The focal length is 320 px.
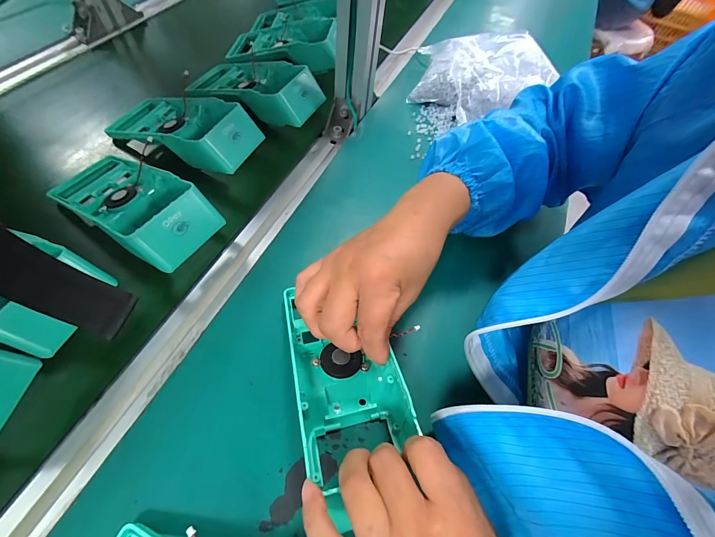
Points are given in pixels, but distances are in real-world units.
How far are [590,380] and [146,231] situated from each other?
36.0 cm

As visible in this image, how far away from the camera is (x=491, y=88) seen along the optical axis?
452 millimetres

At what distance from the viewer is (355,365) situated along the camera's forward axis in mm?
262

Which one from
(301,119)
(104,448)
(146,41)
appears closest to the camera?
(104,448)

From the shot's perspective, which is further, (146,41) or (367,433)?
(146,41)

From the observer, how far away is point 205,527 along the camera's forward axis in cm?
22.0

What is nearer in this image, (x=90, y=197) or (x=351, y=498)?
(x=351, y=498)

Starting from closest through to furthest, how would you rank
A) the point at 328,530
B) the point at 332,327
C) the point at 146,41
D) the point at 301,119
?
the point at 328,530, the point at 332,327, the point at 301,119, the point at 146,41

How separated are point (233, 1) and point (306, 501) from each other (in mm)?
1038

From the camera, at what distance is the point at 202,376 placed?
0.891 ft

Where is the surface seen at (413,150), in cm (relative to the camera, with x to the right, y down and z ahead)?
(7.6, -16.2, 43.4)

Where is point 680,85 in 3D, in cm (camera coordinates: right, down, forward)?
(21.0, -11.9, 20.7)

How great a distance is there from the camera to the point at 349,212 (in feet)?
1.236

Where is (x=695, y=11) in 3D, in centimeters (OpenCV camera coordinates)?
(160.9, -122.3, 151.0)

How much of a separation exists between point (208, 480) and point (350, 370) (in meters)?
0.129

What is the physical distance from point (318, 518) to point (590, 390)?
0.591 ft

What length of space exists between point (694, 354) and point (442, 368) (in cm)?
16.5

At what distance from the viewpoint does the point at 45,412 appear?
25.3 cm

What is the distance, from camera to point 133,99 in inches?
22.54

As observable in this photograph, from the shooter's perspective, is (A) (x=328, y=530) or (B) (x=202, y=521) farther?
(B) (x=202, y=521)

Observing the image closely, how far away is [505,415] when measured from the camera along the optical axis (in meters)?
0.192

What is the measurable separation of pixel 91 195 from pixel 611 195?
1.615 ft

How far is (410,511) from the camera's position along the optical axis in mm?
167
